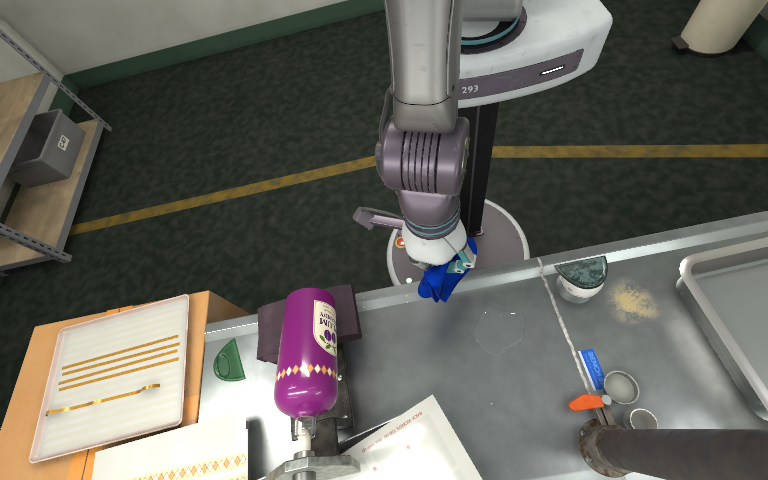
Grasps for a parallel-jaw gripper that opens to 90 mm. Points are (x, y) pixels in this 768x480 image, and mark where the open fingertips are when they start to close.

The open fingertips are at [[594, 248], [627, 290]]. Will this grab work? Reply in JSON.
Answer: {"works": false, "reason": "slips"}

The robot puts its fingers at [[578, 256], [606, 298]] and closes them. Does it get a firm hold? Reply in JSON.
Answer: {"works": true}

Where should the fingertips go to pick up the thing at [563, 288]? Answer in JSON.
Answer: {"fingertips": [[574, 259], [589, 304]]}

